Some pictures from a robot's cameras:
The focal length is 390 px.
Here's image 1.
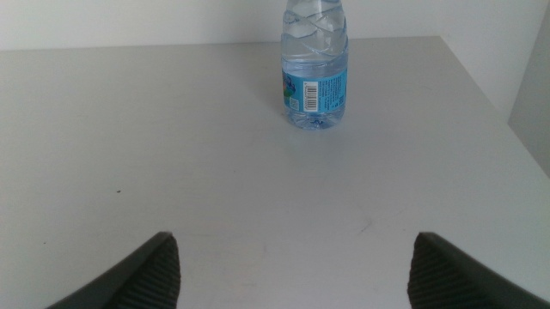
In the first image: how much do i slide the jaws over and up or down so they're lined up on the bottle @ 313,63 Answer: The move is 3.0 cm to the right and 2.7 cm up.
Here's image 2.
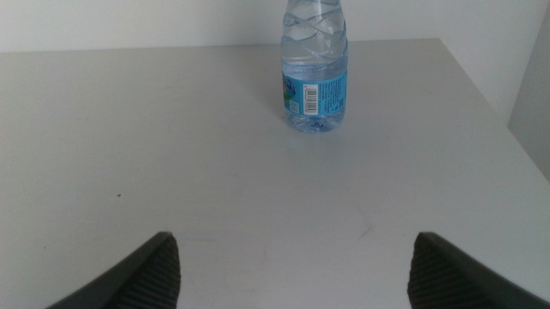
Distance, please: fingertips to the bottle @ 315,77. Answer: Roughly 27.7 cm.
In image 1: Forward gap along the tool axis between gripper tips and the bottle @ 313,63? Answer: About 27.5 cm along the axis.
